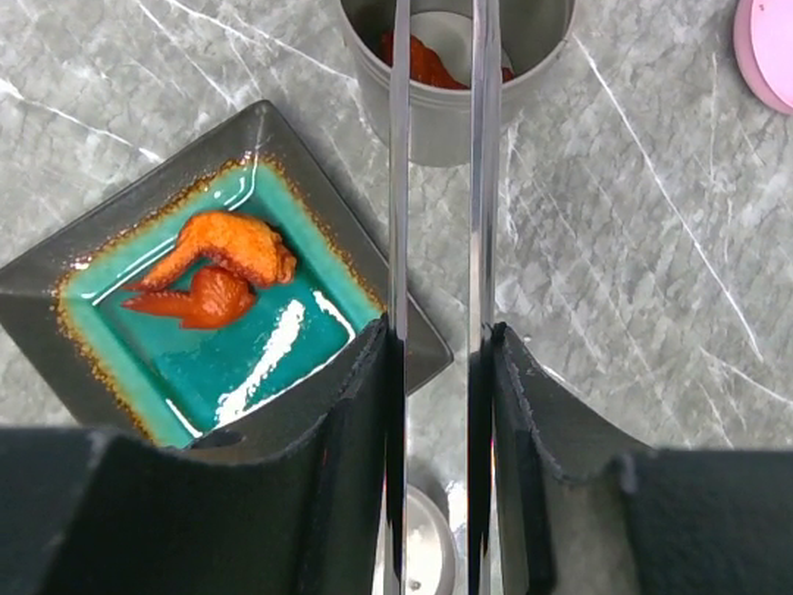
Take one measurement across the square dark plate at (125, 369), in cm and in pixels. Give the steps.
Physical size ≈ 20.6 cm
Opposite edges: (56, 392), (343, 203)
Apparent size = √((343 − 56)² + (392 − 203)²) = 344 px
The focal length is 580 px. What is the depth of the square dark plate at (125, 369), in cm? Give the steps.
Depth = focal length × physical size ÷ apparent size = 580 × 20.6 ÷ 344 = 34.7 cm
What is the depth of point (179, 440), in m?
0.36
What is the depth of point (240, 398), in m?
0.37
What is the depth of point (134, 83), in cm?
37.3
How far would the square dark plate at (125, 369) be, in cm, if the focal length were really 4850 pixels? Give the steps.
Depth = focal length × physical size ÷ apparent size = 4850 × 20.6 ÷ 344 = 290.4 cm
